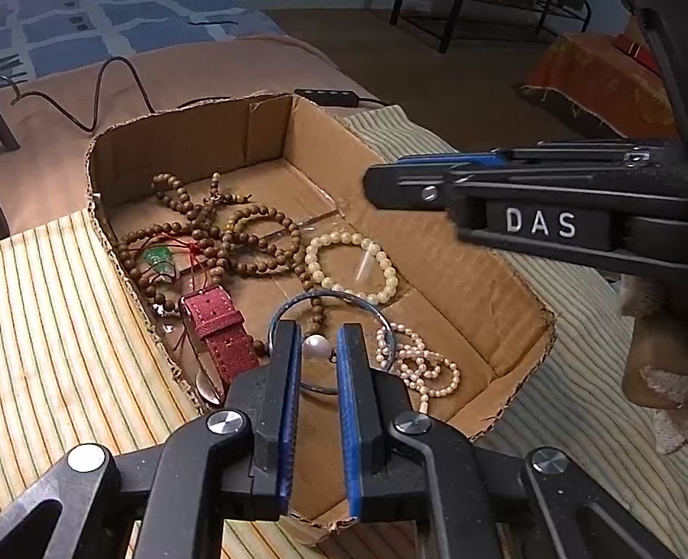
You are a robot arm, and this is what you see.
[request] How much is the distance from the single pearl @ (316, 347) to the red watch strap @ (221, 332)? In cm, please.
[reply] 7.4
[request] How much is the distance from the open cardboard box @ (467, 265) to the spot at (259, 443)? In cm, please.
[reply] 21.0
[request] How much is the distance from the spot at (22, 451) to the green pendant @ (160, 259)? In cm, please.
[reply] 14.2
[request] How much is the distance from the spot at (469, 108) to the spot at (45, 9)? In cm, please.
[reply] 120.8
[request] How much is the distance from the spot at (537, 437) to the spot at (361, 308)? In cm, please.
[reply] 13.9
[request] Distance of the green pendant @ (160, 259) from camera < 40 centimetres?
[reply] Yes
